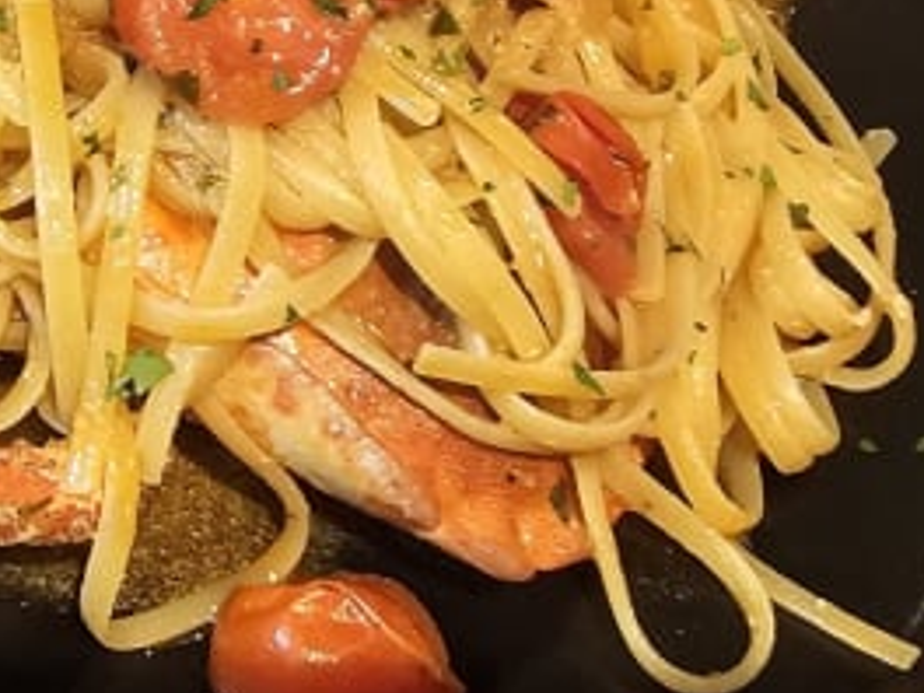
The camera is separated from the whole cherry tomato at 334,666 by 365 millimeters.
